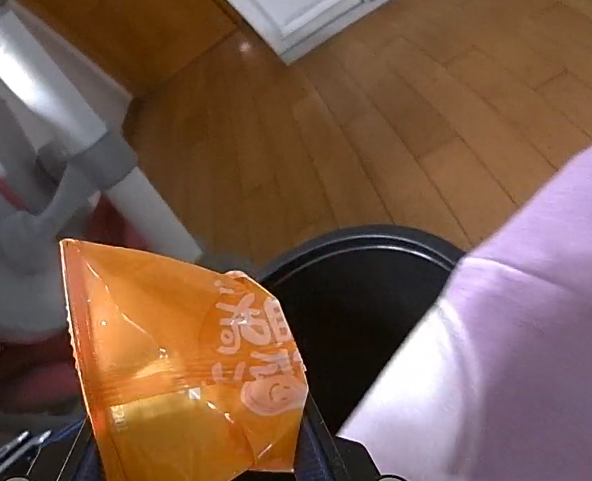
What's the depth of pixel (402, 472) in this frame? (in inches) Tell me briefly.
The camera is separated from pixel (402, 472) by 5.2 inches.

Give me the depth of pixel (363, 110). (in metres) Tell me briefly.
From where the picture was taken, pixel (363, 110) is about 1.287 metres away.

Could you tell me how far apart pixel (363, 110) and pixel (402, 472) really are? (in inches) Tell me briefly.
In the real scene, pixel (363, 110) and pixel (402, 472) are separated by 49.6 inches, point to point.

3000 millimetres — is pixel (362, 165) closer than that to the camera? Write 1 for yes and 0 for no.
1

